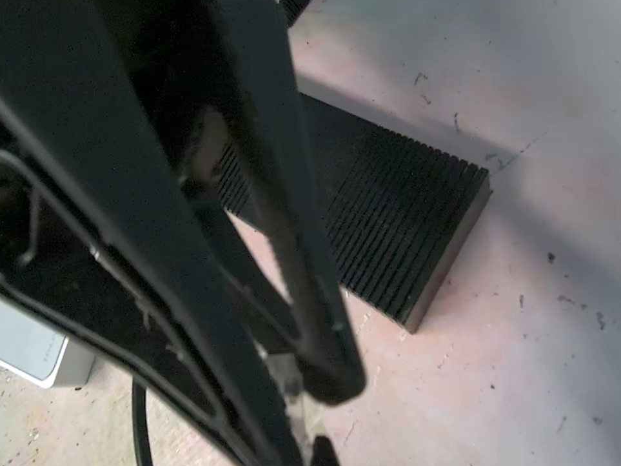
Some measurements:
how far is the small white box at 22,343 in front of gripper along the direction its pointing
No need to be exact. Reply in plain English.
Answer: 126 mm.
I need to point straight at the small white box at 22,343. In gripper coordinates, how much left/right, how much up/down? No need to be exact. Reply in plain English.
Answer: The gripper should go 144 mm left and 83 mm down.
